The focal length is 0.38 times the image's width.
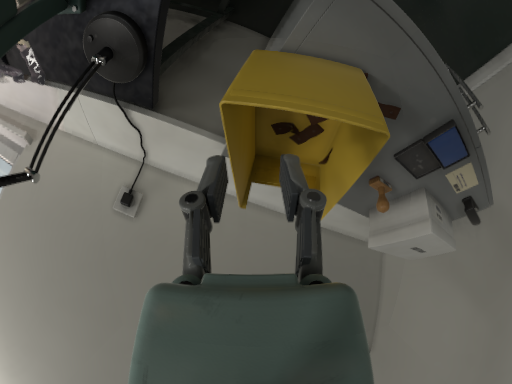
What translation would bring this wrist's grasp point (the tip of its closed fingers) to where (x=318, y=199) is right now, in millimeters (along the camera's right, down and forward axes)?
(35, 13, -37)

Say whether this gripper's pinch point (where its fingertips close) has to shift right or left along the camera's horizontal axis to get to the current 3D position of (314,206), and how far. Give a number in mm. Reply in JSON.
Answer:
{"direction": "right", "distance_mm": 32}

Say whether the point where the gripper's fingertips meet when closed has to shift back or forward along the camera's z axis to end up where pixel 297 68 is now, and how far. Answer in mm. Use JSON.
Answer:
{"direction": "forward", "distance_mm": 41}

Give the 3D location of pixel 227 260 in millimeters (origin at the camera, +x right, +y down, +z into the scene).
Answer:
(-93, 224, 613)

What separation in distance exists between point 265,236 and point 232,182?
23.5 cm

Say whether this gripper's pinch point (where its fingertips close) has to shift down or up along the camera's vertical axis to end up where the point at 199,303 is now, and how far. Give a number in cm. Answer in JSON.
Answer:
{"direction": "down", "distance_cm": 4.1}

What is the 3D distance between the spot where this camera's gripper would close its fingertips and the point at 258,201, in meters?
0.566

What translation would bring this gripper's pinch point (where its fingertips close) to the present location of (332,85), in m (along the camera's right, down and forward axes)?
(0.077, -0.095, 0.027)

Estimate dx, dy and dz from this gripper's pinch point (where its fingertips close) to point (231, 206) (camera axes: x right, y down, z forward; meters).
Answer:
(-0.084, 0.059, 0.548)

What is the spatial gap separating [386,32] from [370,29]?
2.0 cm

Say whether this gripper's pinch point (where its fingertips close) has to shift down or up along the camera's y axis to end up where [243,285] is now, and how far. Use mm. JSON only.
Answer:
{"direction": "down", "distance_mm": 38}

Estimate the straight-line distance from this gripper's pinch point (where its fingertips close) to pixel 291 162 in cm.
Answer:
2.9

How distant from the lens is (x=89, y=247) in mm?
439

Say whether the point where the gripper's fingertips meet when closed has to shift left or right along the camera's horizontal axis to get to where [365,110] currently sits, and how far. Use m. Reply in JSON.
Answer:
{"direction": "right", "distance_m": 0.100}

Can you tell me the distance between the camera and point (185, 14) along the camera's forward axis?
628 millimetres

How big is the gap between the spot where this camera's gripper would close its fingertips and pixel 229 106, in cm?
8.2

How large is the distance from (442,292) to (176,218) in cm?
115.1

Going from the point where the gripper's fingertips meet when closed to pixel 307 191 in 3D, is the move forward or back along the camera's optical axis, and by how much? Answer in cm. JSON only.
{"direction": "back", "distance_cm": 3.1}

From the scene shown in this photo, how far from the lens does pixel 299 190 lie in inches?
4.39

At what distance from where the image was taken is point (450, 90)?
15.5 cm
